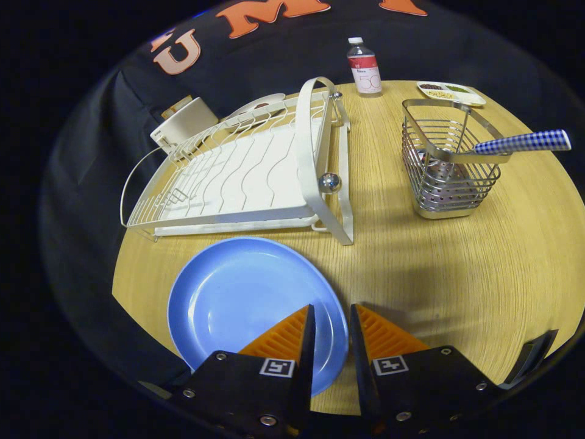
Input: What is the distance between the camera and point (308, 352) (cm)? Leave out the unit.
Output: 8.3
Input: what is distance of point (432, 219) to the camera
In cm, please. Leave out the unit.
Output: 15.8
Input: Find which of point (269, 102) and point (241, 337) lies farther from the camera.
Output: point (269, 102)
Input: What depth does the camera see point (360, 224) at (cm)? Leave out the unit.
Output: 19.0
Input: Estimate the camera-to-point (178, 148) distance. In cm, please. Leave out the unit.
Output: 38.5
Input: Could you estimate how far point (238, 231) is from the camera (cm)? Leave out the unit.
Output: 24.8
